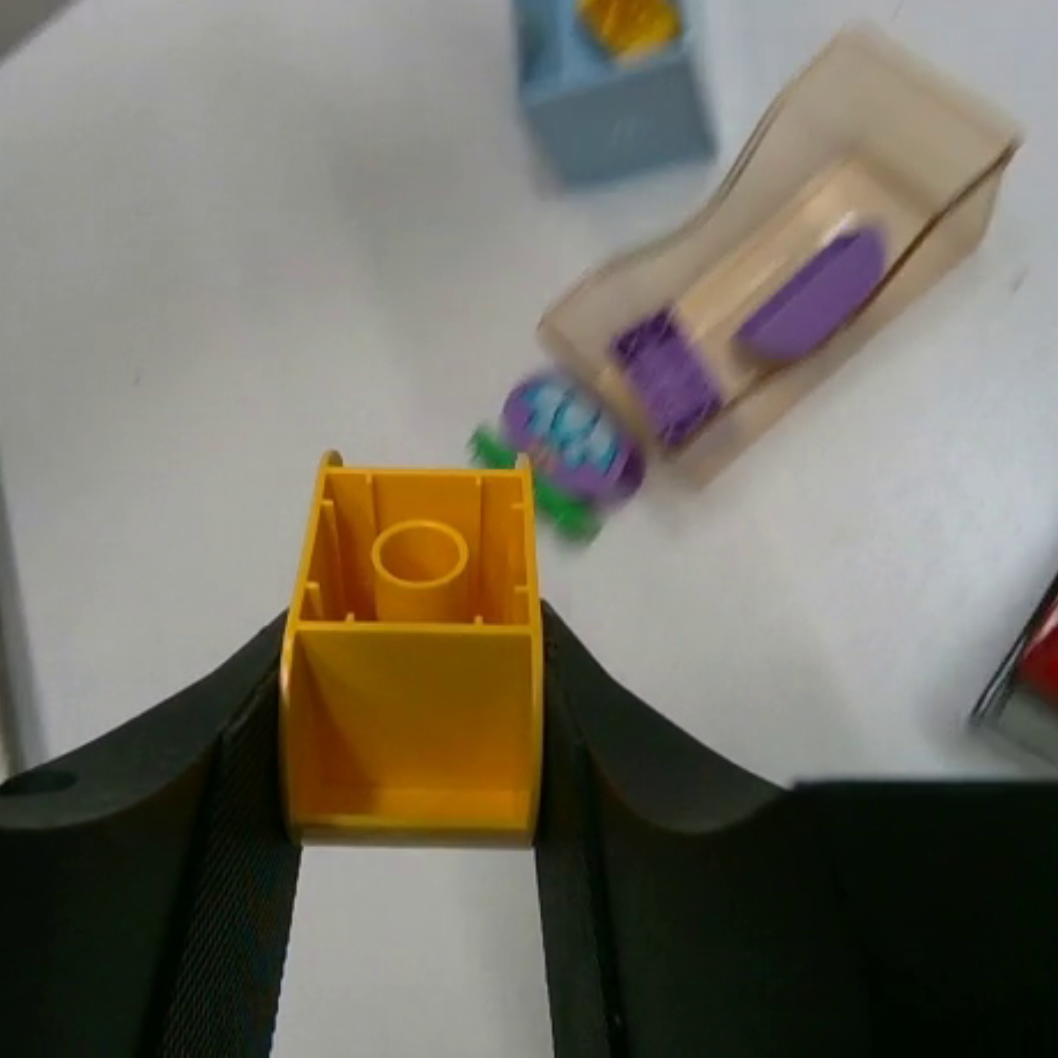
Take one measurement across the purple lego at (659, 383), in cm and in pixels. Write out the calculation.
Actual size ~ 2.9 cm
Edge pixels: (638, 395), (700, 361)
Size in the image = sqrt((700 - 638)**2 + (395 - 361)**2) = 71 px
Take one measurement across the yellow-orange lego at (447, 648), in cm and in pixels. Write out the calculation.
Actual size ~ 3.3 cm
Edge pixels: (284, 647), (541, 649)
Size in the image = sqrt((541 - 284)**2 + (649 - 647)**2) = 257 px
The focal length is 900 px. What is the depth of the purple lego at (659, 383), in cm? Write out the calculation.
Distance from the camera = focal length * actual size / size in the image = 900 * 2.9 / 71 = 36.8 cm
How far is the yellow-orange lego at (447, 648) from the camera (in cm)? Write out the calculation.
Distance from the camera = focal length * actual size / size in the image = 900 * 3.3 / 257 = 11.6 cm
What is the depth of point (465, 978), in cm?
38.2
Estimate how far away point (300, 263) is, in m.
0.503
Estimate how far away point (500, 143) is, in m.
0.464
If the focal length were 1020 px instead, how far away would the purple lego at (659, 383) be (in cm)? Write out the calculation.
Distance from the camera = focal length * actual size / size in the image = 1020 * 2.9 / 71 = 41.7 cm
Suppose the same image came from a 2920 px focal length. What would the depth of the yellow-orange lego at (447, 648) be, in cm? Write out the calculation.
Distance from the camera = focal length * actual size / size in the image = 2920 * 3.3 / 257 = 37.5 cm
